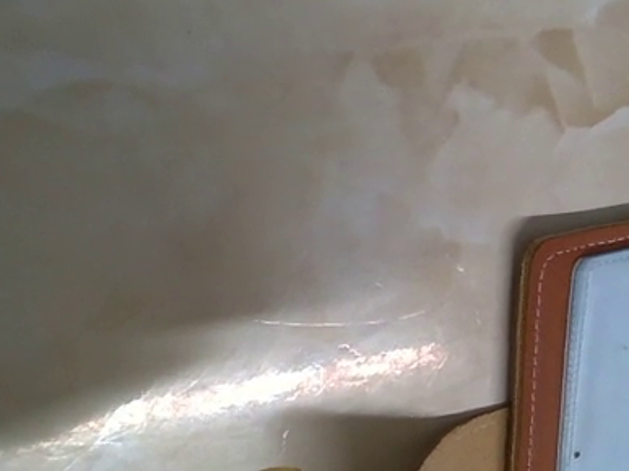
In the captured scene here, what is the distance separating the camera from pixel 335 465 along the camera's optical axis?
131 millimetres

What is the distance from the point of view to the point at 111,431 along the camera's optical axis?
112 millimetres

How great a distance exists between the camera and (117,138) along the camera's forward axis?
10.1 centimetres

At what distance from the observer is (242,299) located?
0.115m

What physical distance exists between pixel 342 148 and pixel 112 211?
0.040 meters

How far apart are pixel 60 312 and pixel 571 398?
109 millimetres

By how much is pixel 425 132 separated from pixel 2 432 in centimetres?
8.8

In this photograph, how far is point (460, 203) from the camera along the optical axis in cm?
12.7

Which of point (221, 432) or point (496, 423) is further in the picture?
point (496, 423)

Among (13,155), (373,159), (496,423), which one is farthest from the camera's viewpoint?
(496,423)

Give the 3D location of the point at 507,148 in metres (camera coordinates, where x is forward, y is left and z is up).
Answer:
(0.128, -0.039, 0.018)

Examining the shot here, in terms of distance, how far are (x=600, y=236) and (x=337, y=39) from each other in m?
0.073

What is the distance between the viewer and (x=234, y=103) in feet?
0.348

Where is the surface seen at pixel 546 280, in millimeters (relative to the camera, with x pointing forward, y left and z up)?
(134, -50, -10)

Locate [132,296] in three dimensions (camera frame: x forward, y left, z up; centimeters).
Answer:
(10.8, 3.0, -1.0)

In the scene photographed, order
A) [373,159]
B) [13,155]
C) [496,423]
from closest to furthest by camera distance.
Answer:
[13,155] < [373,159] < [496,423]

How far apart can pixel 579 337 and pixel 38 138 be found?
0.113 m

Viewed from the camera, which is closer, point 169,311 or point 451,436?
point 169,311

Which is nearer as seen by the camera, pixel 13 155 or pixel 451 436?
pixel 13 155

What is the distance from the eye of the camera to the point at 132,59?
9.9cm

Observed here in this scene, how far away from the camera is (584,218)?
14.0 cm

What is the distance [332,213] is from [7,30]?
0.057 meters

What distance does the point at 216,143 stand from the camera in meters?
0.107
